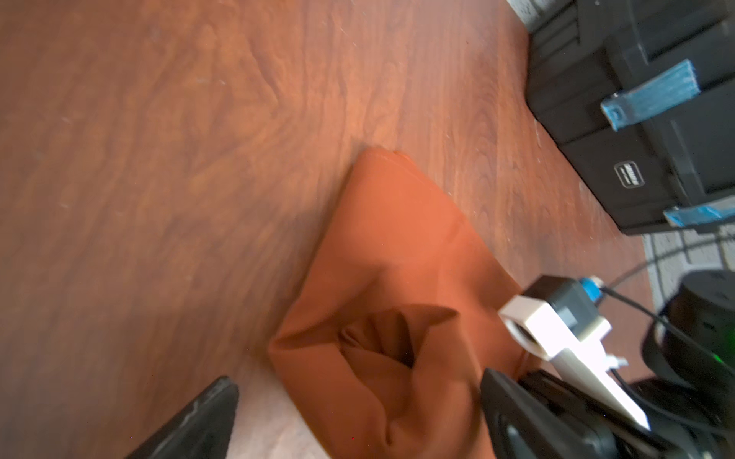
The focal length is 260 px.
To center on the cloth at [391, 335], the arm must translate right.
